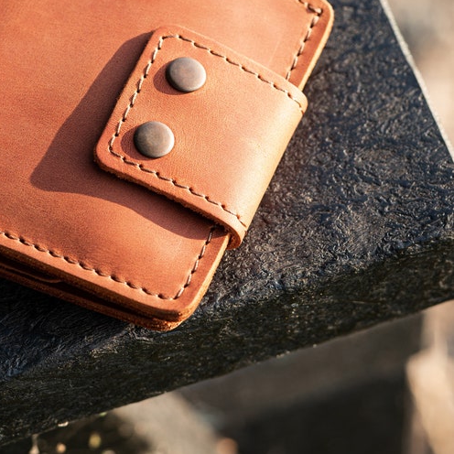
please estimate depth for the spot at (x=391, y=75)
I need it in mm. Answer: around 412 mm
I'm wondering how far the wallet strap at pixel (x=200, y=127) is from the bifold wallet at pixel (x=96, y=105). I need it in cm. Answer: around 2.9 cm
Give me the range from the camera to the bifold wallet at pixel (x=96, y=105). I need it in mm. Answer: around 366 mm
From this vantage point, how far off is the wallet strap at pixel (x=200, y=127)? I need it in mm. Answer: around 363 mm
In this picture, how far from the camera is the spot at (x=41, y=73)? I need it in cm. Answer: around 36.7 cm
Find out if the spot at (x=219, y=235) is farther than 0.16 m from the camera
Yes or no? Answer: yes
